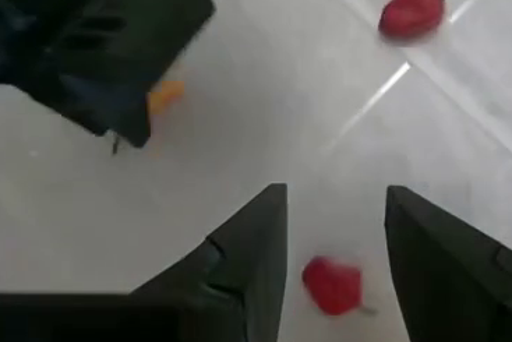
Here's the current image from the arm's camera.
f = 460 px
From the tips of the fingers, how far forward along the approach axis is the dark-red berry, in mm? Answer: 109
Need the vertical delta between the gripper's pointing axis and the dark-red berry in gripper coordinates. Measure in mm. Answer: 118 down
